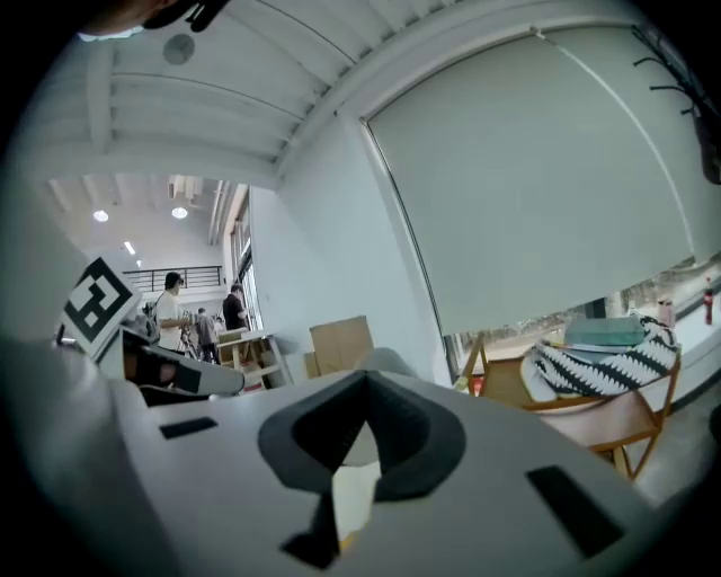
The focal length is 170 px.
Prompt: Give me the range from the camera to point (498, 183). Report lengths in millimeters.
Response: Roughly 700 mm from the viewpoint.

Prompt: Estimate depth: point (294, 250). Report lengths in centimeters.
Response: Estimated at 162.6 cm.

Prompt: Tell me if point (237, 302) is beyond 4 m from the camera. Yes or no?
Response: no

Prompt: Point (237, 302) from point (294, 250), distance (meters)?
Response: Straight line: 2.013 m.

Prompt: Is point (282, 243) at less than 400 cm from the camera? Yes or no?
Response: yes

